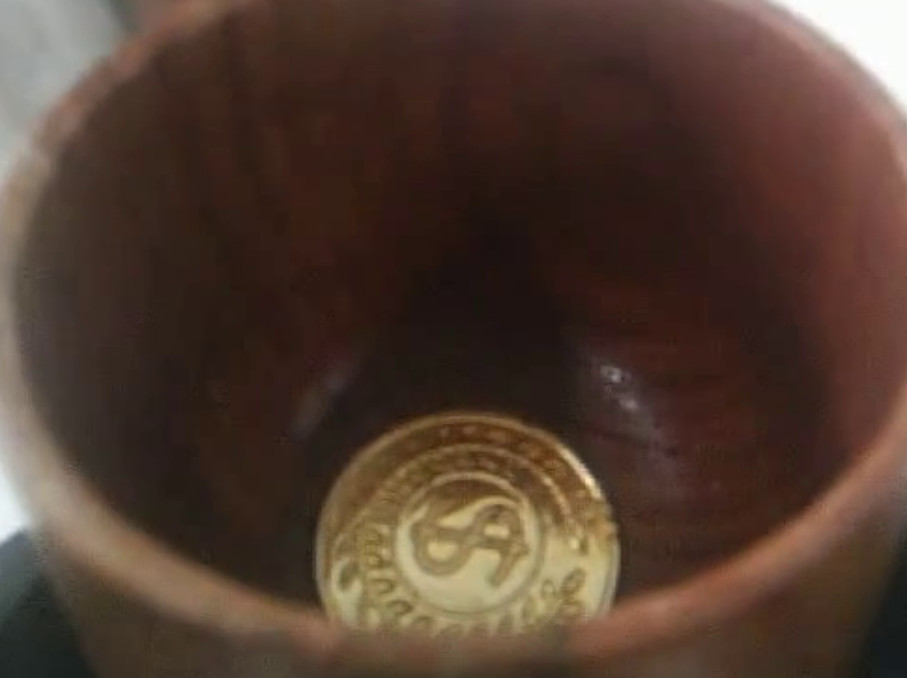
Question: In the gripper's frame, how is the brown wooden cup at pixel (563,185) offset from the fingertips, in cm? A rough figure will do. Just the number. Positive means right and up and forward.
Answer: (1, 5, 1)

